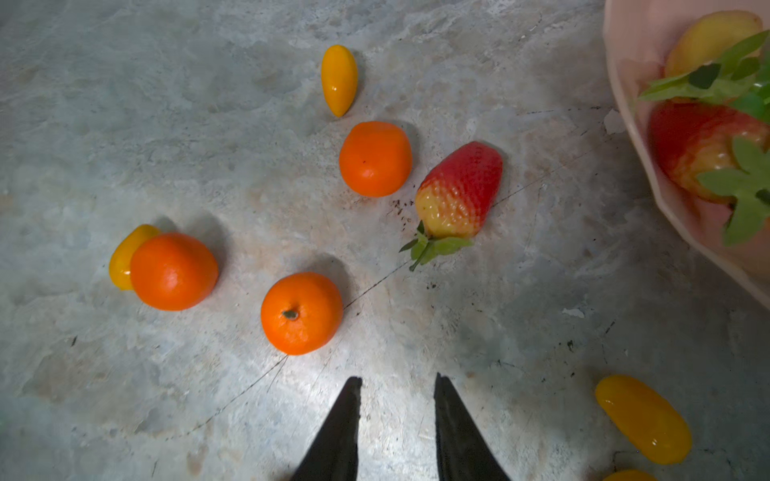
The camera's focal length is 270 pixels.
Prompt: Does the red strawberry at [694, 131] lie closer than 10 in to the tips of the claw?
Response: Yes

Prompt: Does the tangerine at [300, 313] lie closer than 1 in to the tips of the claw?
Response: No

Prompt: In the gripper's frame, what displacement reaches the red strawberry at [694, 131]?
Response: 5.0 in right, then 2.9 in up, then 2.4 in forward

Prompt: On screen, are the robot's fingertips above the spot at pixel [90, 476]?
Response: Yes

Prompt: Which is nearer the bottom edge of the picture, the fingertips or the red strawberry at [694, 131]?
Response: The fingertips

